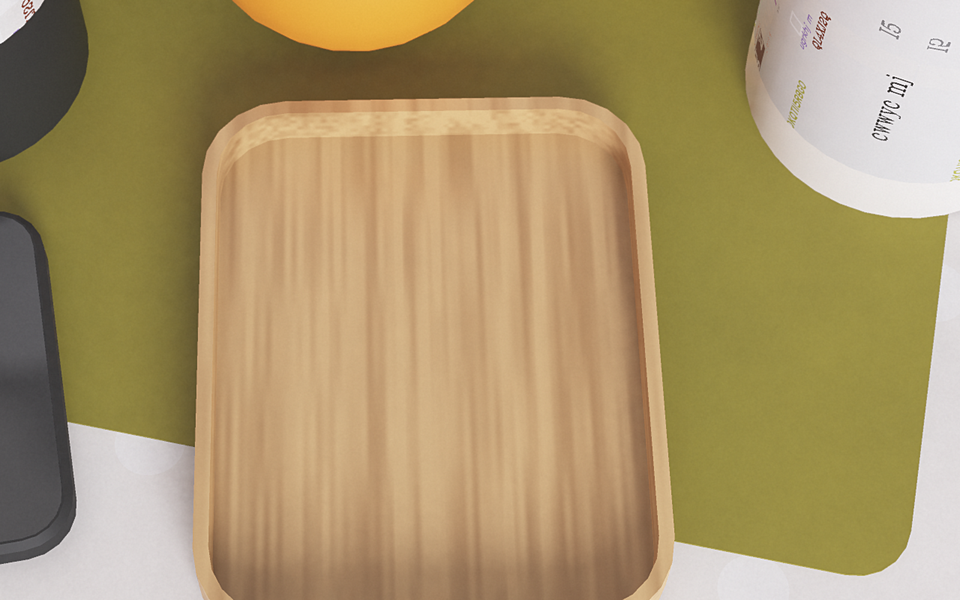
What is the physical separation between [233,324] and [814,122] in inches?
5.01

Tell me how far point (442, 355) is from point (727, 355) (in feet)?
0.20

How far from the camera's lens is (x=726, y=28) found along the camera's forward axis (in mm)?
487

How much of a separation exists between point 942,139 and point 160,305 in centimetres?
16.4

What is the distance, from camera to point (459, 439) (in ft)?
1.44

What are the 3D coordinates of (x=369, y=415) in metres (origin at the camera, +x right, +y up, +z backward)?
(-0.022, -0.023, -0.439)

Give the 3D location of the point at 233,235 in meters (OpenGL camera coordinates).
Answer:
(-0.052, 0.014, -0.457)

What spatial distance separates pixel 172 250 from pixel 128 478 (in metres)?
0.05

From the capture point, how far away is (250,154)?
46.6 centimetres

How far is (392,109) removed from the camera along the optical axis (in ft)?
1.51

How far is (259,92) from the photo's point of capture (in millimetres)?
477

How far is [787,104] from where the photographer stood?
455 millimetres

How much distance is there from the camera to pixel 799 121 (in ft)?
1.49

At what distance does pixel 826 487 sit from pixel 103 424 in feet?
0.48

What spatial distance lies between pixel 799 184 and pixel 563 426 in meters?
0.08

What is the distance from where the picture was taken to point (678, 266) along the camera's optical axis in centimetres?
46.0

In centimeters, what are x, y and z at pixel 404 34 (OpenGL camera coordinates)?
(-1.6, 5.6, -45.6)

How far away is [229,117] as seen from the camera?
47.4cm

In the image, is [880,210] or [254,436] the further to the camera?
[880,210]

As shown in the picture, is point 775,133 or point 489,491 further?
point 775,133
